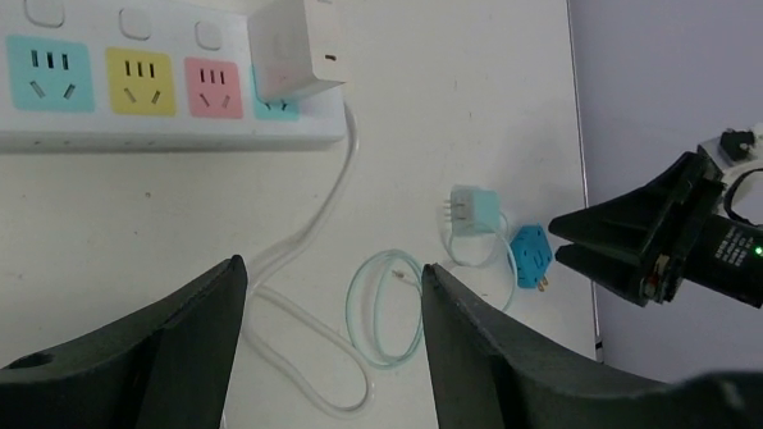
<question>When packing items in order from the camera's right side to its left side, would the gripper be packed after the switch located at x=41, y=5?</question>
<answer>No</answer>
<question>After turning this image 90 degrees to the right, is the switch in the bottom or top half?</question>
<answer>Top</answer>
